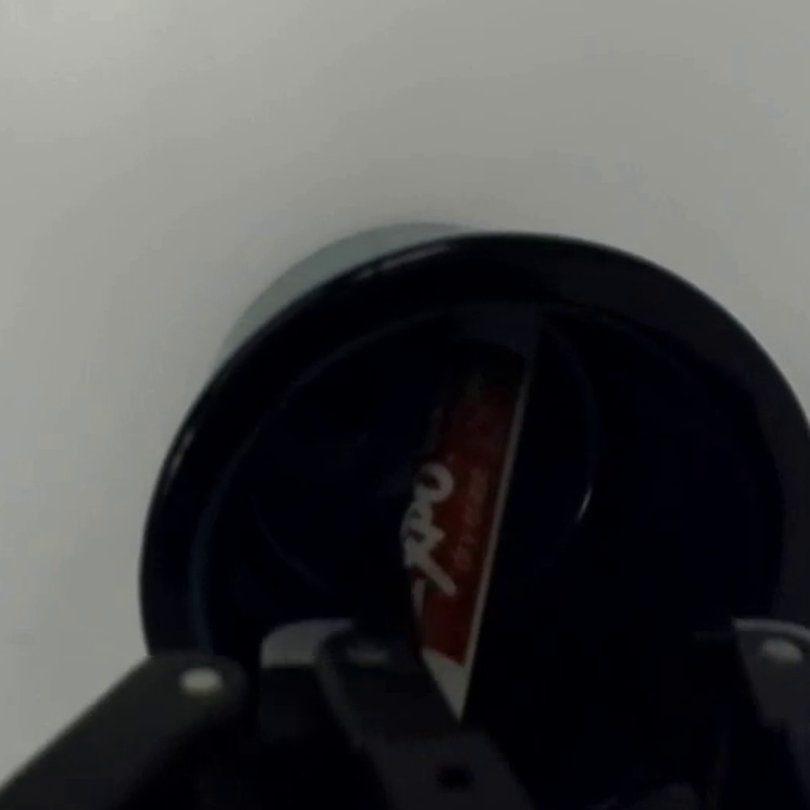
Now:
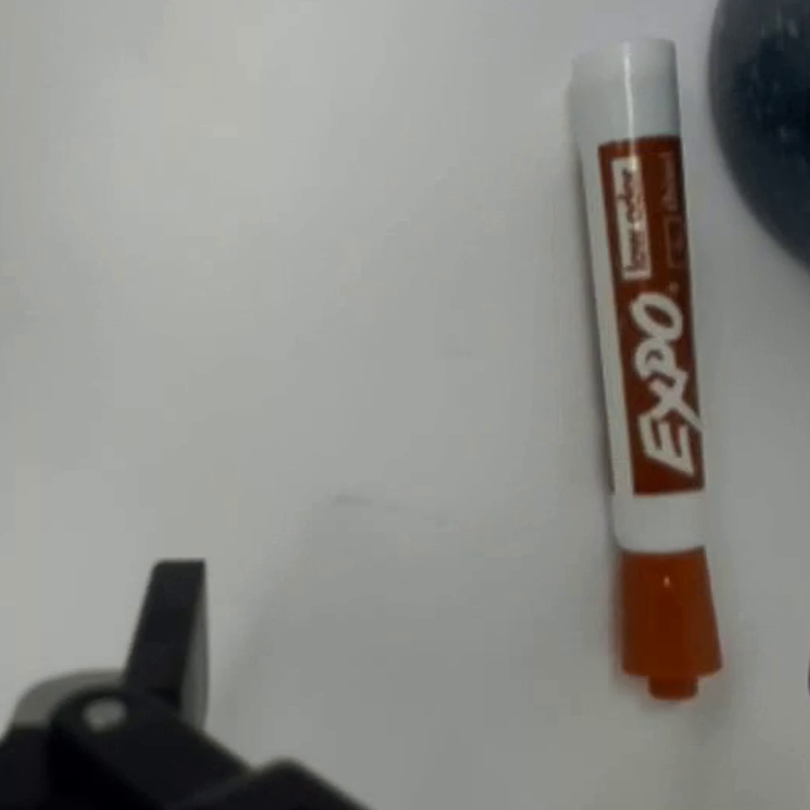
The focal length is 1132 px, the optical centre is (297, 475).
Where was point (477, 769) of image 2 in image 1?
out of view
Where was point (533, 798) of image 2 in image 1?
out of view
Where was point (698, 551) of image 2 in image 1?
hidden
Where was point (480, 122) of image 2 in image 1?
[15, 460]
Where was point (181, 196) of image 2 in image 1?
out of view
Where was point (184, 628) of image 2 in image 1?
on the gripper
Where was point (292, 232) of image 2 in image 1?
out of view
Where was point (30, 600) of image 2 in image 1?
out of view
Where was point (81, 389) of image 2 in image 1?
out of view
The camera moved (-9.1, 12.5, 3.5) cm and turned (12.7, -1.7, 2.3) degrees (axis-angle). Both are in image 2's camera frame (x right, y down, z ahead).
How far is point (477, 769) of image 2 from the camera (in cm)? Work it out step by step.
Same point in image 1: out of view, so can't triangulate
Depth ~ 23.0 cm
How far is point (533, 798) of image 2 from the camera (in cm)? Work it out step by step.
Same point in image 1: out of view, so can't triangulate
Depth ~ 23.1 cm
